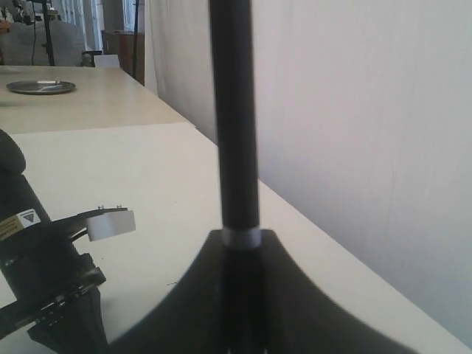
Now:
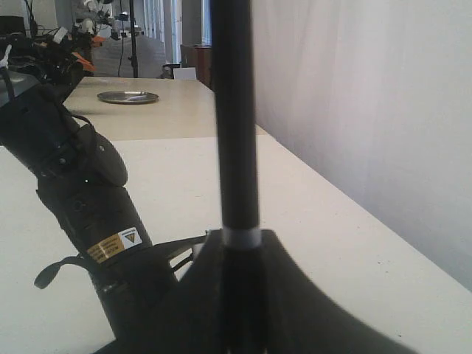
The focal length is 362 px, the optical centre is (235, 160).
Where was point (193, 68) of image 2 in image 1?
[116, 56]
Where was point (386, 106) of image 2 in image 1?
[282, 94]
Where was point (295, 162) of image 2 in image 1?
[211, 147]
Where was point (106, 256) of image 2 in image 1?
[6, 235]
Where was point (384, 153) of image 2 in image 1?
[283, 136]
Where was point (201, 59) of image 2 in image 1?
[124, 46]
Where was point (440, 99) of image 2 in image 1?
[320, 87]
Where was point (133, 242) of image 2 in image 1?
[32, 221]
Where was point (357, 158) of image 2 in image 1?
[263, 141]
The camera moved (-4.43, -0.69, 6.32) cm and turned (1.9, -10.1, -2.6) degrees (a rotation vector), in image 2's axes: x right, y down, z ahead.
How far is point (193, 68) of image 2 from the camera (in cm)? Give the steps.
Match in image 1: (116, 56)
Lens distortion: small
Without the rotation = (116, 56) rotated by (-1.9, 10.1, 2.6) degrees = (188, 69)
Parallax in x = 188 − 193 = -5 px, too small to triangulate
Estimated depth ≈ 293.3 cm
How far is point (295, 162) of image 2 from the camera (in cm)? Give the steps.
Match in image 1: (211, 147)
Lens distortion: small
Without the rotation = (211, 147) rotated by (-1.9, 10.1, 2.6) degrees = (275, 159)
Parallax in x = 275 − 295 = -20 px
Pixels from centre = 275 − 235 = 40 px
Depth = (focal length × move right − pixels from centre × move ahead) ÷ parallax = (362 × (-4.43) − 40 × 6.32) ÷ (-20) = (-1603.66 − 252.8) ÷ (-20) = -1856.46 ÷ (-20) = 92.8 cm
